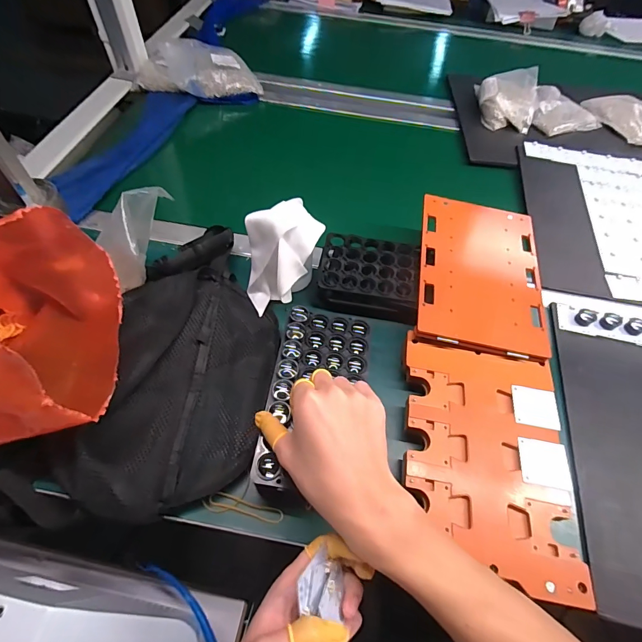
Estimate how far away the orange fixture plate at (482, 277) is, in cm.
49.1
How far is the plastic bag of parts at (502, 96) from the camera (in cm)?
79.2
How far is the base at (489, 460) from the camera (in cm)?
39.3
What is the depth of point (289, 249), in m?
0.423
